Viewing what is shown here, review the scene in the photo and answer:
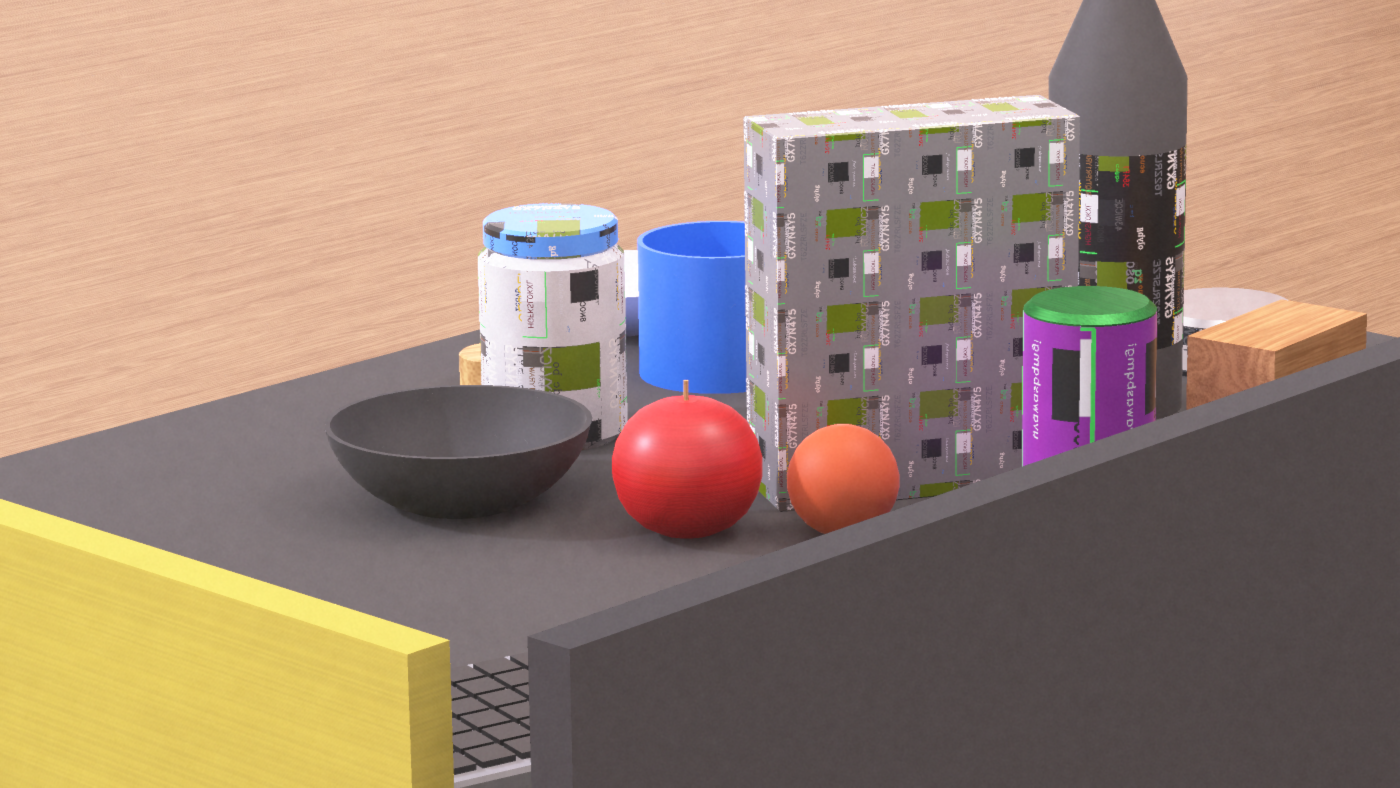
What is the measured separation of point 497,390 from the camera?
2199 millimetres

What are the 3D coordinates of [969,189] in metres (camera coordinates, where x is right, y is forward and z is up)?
(0.137, 2.106, 0.104)

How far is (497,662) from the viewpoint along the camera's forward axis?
6.082 ft

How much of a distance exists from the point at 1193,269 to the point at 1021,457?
10.633ft

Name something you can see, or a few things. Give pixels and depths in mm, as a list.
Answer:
- box (903, 277): 2108 mm
- ball (842, 477): 2049 mm

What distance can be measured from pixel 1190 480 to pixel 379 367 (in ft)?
2.893

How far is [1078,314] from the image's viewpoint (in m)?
2.019

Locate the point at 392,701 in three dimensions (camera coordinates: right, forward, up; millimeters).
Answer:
(-107, 1438, -107)

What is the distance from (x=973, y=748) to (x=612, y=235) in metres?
0.730

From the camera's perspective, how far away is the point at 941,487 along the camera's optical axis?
84.43 inches

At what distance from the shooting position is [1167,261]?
88.94 inches

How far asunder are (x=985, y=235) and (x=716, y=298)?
25.4 centimetres

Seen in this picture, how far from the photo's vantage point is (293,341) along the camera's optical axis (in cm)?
506.5

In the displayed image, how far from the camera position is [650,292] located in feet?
7.701

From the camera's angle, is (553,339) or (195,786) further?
(553,339)

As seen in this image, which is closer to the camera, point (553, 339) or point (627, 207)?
point (553, 339)

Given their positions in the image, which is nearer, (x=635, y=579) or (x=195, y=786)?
(x=195, y=786)

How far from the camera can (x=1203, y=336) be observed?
6.997ft
